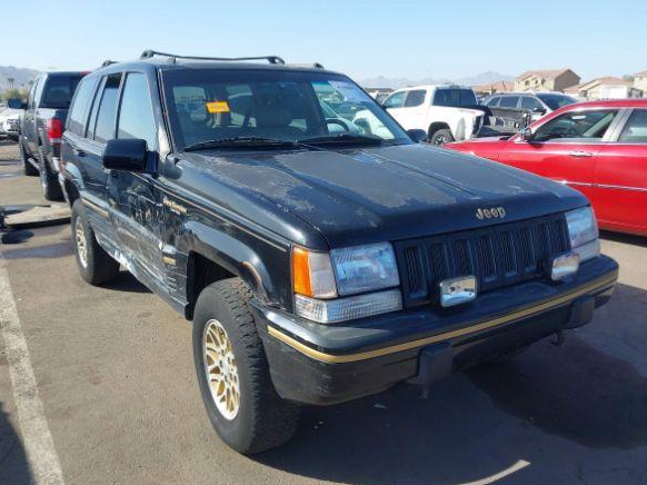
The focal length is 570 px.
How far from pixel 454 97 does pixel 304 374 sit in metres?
13.5

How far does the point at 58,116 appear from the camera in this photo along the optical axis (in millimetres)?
8203

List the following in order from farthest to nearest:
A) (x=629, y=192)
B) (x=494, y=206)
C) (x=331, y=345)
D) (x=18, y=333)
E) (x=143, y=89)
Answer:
(x=629, y=192)
(x=18, y=333)
(x=143, y=89)
(x=494, y=206)
(x=331, y=345)

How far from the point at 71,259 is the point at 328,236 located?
4.80m

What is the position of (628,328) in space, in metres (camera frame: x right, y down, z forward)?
(2.28, 0.64, 4.28)

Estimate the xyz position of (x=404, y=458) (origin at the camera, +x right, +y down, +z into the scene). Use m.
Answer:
(0.40, 1.07, 2.84)

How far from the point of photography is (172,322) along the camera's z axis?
4.51 m

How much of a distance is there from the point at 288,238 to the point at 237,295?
0.50m

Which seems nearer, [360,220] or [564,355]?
[360,220]

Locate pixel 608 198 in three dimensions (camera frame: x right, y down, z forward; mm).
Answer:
(3183, -490, 6384)

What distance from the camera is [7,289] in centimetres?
526

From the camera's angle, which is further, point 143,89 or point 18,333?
point 18,333

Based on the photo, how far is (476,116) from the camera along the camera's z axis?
13211 millimetres

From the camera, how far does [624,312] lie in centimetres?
459

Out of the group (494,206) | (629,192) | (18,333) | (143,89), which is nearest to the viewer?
(494,206)

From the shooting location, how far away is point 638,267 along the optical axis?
5.71m

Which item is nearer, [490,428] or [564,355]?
[490,428]

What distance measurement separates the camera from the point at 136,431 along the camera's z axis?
309cm

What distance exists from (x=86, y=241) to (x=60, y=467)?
2628 millimetres

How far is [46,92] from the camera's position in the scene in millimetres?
9636

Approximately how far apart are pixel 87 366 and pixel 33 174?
33.1 ft

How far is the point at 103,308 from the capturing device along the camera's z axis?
15.7 ft

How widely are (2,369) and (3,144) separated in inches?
791
